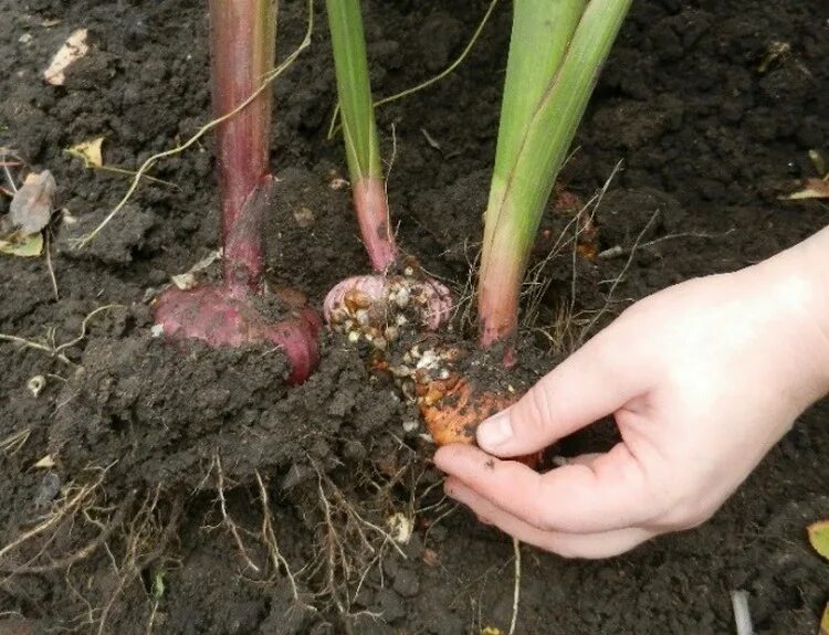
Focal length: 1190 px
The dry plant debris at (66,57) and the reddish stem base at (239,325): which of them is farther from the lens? The dry plant debris.
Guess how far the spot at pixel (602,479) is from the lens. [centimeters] 38.3 cm.
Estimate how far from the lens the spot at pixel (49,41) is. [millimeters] 516 mm.
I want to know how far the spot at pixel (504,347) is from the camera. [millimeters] 437 mm.
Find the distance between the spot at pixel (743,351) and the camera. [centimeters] 37.6 cm.
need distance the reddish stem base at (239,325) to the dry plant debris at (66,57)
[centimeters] 16.5 cm.
